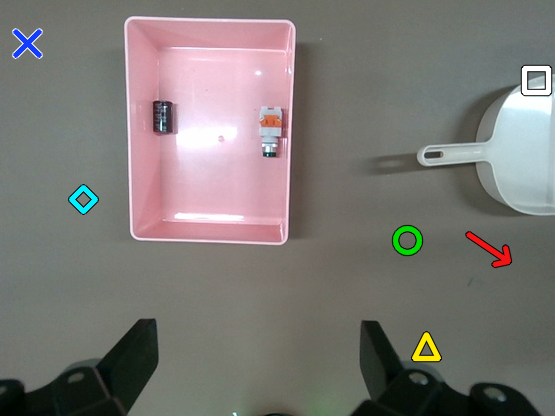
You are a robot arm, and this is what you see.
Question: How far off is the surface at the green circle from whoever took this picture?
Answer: 62.0 centimeters.

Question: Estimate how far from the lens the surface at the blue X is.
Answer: 58.4 centimeters.

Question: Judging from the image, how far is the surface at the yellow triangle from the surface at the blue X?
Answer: 88.9 centimeters.

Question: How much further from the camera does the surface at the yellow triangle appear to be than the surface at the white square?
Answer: 8.9 centimeters.

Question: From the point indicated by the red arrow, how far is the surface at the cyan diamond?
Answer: 77.9 centimeters.

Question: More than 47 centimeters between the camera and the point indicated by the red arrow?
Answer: Yes.

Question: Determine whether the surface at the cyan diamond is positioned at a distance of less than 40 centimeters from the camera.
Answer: No.

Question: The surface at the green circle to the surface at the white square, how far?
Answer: 33.3 centimeters.

